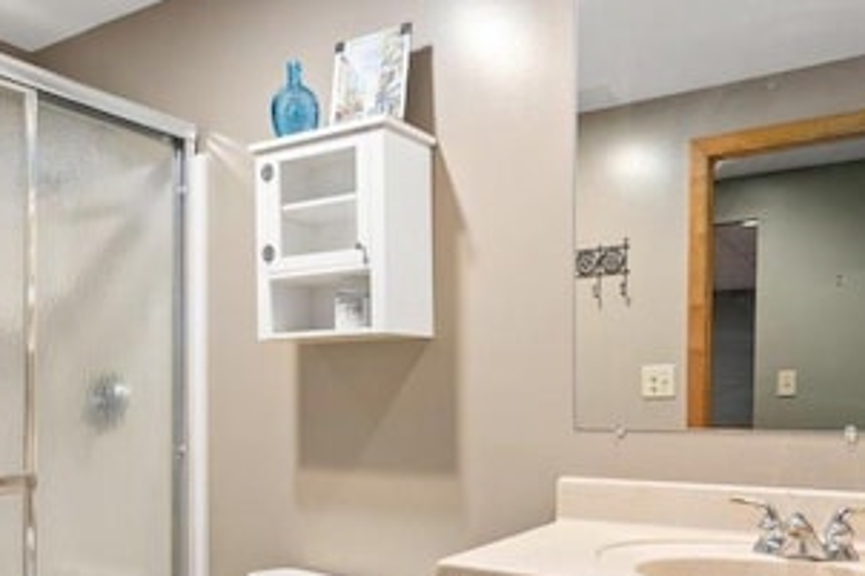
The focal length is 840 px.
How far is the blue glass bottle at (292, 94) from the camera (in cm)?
201.0
